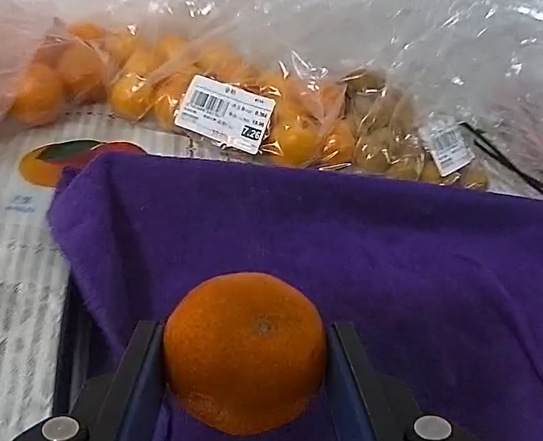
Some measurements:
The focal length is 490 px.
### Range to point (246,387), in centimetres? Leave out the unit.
10.1

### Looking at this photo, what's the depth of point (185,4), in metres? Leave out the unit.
0.317

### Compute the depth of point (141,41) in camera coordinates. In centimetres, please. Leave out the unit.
31.1

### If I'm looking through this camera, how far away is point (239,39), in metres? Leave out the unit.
0.322

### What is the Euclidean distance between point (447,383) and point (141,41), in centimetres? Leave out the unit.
28.2

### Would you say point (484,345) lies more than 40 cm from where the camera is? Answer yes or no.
no

